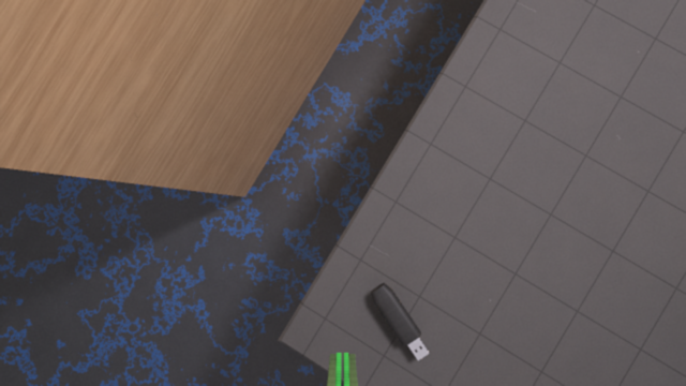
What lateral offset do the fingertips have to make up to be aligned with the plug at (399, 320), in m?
Roughly 0.034 metres right.
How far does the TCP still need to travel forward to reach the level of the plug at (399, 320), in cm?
Approximately 7.8 centimetres.
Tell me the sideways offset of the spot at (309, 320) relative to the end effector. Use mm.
About 21 millimetres left.
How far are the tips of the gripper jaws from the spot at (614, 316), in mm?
My estimate: 190 millimetres.
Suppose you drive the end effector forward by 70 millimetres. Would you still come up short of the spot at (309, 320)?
yes
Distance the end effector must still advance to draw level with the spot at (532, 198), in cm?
10.3 centimetres ahead.
